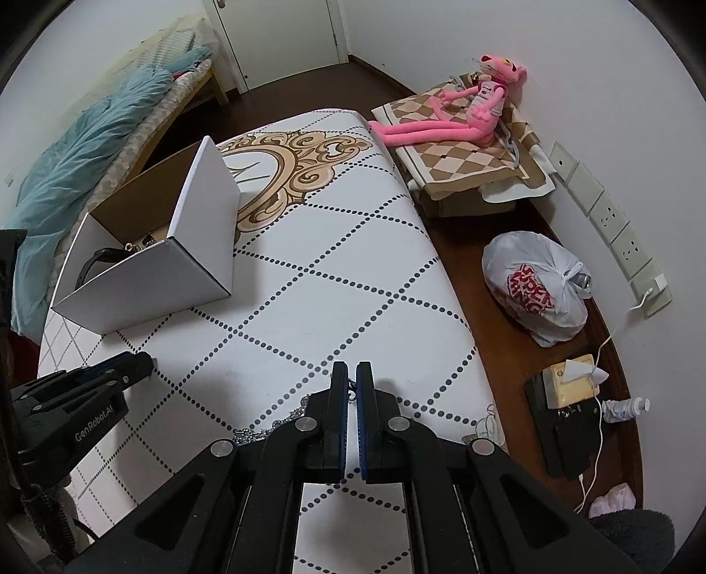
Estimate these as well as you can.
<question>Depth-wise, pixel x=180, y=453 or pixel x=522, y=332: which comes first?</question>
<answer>pixel x=180, y=453</answer>
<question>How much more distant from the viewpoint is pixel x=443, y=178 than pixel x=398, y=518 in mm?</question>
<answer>about 419 mm</answer>
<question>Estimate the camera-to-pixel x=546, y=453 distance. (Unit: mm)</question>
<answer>about 414 mm</answer>
